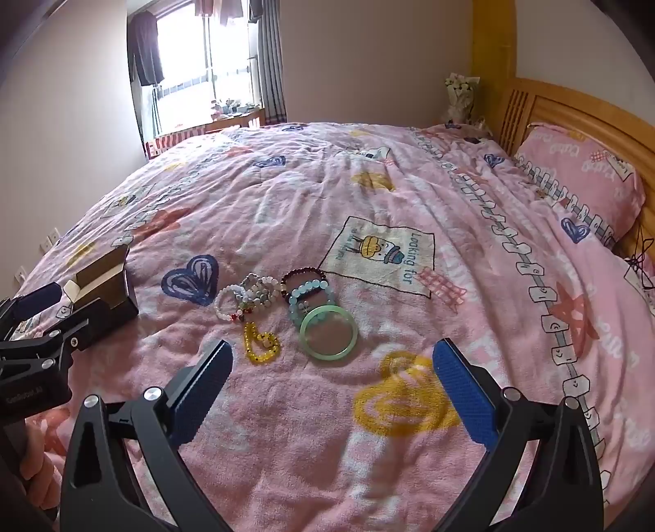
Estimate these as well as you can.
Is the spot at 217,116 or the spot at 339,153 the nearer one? spot at 339,153
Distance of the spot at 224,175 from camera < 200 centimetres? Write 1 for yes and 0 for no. 1
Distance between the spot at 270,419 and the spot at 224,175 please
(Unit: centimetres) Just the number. 74.0
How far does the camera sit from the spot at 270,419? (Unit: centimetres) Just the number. 23.7
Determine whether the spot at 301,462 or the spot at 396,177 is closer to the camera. spot at 301,462
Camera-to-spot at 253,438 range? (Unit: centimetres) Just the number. 21.8
